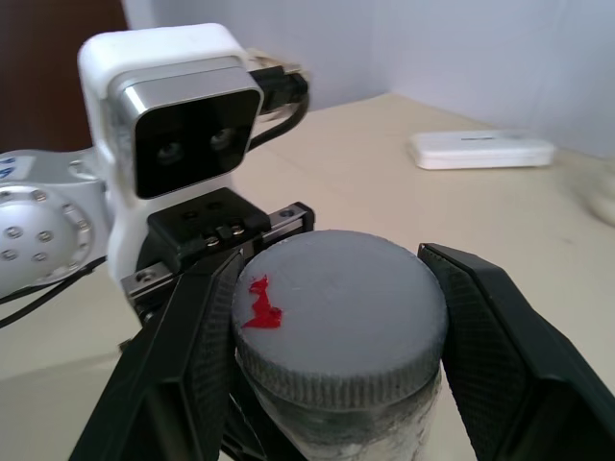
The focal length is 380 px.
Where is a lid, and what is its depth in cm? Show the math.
Position in the image: (342, 317)
Edges: (233, 320), (447, 320)
Apparent span = 447 - 233 = 214 px
Physical span ~ 4.4 cm
Depth = focal length * physical span / apparent span = 380 * 4.4 / 214 = 7.8 cm
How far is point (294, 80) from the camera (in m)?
0.138
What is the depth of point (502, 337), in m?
0.062
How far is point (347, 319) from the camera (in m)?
0.080
